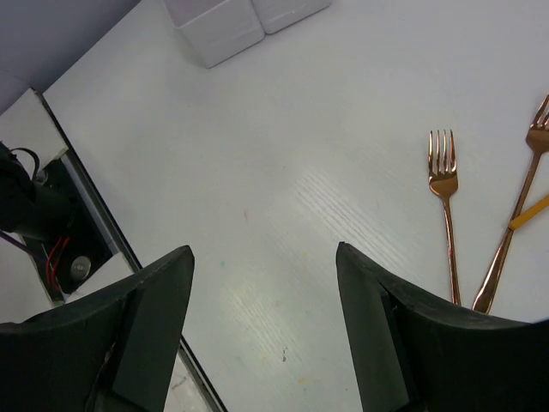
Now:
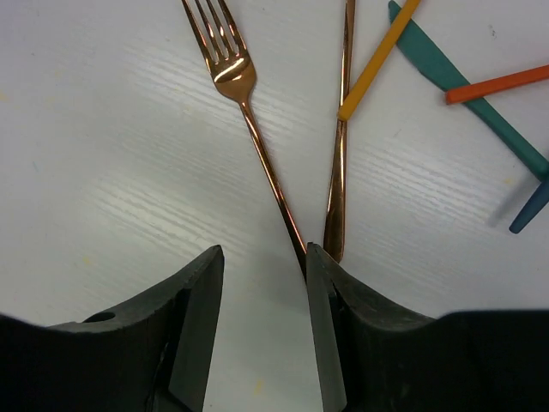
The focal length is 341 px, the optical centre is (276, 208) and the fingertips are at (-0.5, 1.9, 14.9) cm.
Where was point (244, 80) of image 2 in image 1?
[449, 187]
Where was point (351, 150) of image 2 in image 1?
[511, 250]
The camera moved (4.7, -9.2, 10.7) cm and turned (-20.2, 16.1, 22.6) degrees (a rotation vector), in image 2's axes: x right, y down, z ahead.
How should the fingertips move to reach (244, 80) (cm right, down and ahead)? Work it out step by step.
In image 1: (449, 187)
Lens distortion: small
Without the rotation = (449, 187) rotated by (20.2, -16.1, -22.6) degrees = (310, 18)
Shift in x = 310 − 244 = 66 px
Pixels from centre = 310 − 276 = 34 px
Depth = (focal length × move right − pixels from centre × move ahead) / shift = (341 × 4.7 − 34 × 10.7) / 66 = (1602.7 − 363.8) / 66 = 1238.9 / 66 = 18.8 cm
Right of the camera = (x − centre x) × depth / focal length = (244 − 276) × 18.8 / 341 = -1.8 cm
Down from the camera = (y − centre y) × depth / focal length = (80 − 208) × 18.8 / 341 = -7.1 cm
From the fingertips = (right, down, depth) − fingertips = (-1.8, -7.1, 18.8) − (-0.5, 1.9, 14.9) = (-1.3, -9.0, 3.9) cm
Between the fingers? no
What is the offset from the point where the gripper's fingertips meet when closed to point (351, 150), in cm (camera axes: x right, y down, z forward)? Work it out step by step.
In image 1: (511, 250)
Lens distortion: small
Without the rotation = (511, 250) rotated by (20.2, -16.1, -22.6) degrees = (376, 63)
Shift in y = 63 − 150 = -87 px
Pixels from centre = 63 − 208 = -145 px
Depth = (focal length × move down − pixels from centre × move ahead) / shift = (341 × (-9.2) − (-145) × 10.7) / (-87) = (-3137.2 − (-1551.5)) / (-87) = -1585.7 / (-87) = 18.2 cm
Right of the camera = (x − centre x) × depth / focal length = (351 − 276) × 18.2 / 341 = 4.0 cm
Down from the camera = (y − centre y) × depth / focal length = (150 − 208) × 18.2 / 341 = -3.1 cm
From the fingertips = (right, down, depth) − fingertips = (4.0, -3.1, 18.2) − (-0.5, 1.9, 14.9) = (4.5, -5.0, 3.3) cm
Between the fingers? no
